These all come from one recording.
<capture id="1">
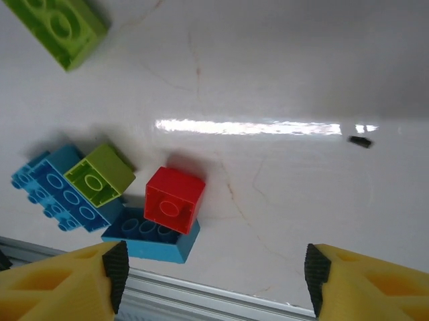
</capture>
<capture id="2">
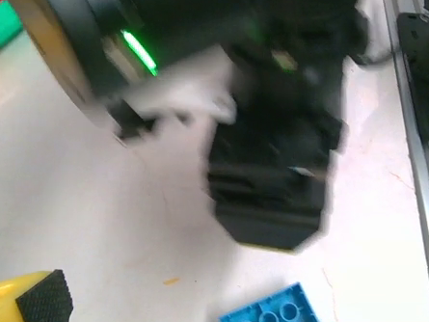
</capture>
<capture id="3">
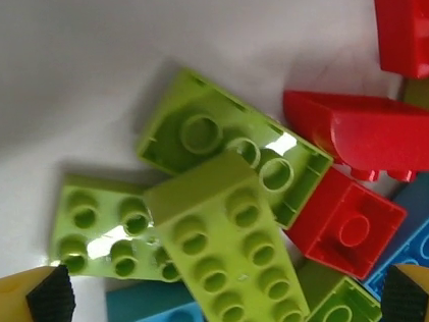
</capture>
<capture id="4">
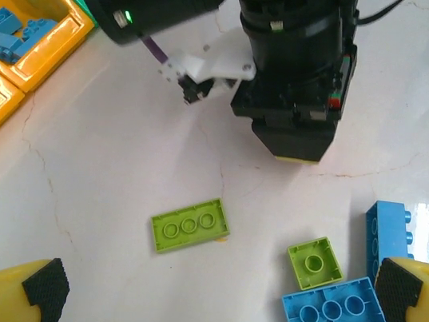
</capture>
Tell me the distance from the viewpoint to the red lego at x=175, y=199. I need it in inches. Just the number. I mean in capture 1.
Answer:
6.3
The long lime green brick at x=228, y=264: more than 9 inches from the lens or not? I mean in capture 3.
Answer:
no
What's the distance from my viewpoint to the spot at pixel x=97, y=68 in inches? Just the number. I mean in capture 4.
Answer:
15.3
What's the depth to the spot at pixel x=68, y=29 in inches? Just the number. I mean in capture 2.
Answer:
3.1
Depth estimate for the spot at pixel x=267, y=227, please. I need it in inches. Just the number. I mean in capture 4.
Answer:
10.6
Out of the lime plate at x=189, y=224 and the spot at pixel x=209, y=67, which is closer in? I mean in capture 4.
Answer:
spot at pixel x=209, y=67
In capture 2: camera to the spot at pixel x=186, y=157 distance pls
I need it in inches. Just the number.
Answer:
14.3
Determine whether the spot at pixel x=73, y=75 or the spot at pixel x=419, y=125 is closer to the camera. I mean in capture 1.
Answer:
spot at pixel x=419, y=125
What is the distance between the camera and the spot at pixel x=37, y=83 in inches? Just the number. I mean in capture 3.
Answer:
4.7
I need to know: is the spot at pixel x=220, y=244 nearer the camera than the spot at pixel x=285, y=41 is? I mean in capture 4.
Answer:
no
